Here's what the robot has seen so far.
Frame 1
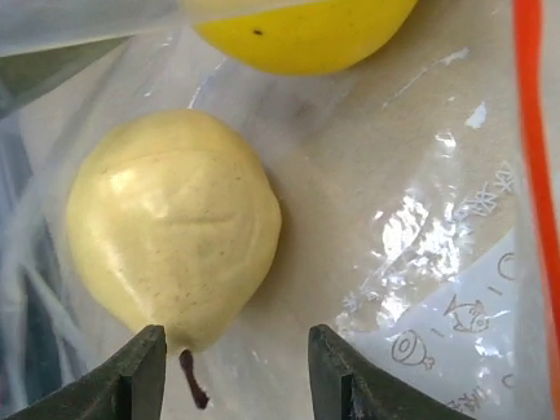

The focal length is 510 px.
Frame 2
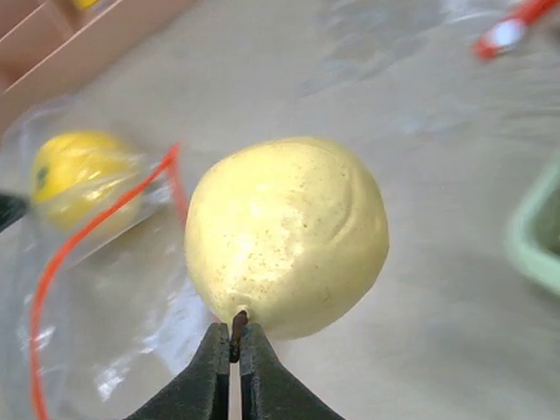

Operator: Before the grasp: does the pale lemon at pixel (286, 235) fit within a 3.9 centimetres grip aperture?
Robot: no
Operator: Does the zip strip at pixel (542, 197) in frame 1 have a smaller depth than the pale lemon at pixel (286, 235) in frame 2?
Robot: yes
